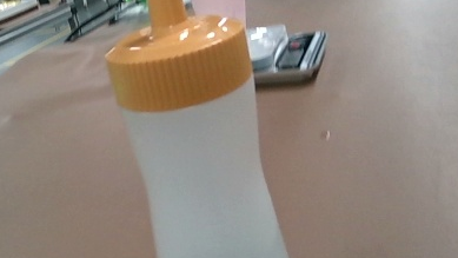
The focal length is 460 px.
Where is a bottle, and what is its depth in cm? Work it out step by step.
Position in the image: (208, 235)
Opposite edges: (139, 168), (258, 142)
Span in the image = √((258 - 139)² + (168 - 142)²) = 122 px
Actual span ≈ 4.7 cm
Depth = focal length × actual span / span in the image = 460 × 4.7 / 122 = 17.7 cm
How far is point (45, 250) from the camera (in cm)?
34.2
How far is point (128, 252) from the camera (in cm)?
31.6
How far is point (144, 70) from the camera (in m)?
0.149
